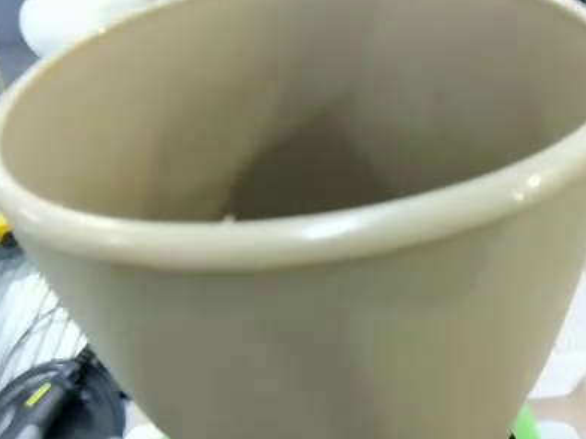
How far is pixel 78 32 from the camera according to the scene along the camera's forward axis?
2.209 feet

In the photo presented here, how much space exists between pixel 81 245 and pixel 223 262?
0.050 ft

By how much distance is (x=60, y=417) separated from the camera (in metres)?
0.575

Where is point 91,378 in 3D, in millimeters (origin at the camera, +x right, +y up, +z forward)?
(-243, -188, 601)

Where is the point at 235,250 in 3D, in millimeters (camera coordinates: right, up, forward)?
(-5, -3, 47)

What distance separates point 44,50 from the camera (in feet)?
2.186

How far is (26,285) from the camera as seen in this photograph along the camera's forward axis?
77.7 centimetres

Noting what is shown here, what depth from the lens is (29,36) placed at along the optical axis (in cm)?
65.9

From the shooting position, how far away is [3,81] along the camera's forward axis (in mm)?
3515

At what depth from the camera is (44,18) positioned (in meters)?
0.653

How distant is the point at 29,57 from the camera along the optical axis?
3792 millimetres

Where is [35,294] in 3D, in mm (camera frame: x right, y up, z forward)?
(-395, -113, 760)

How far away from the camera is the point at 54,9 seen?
0.656 meters
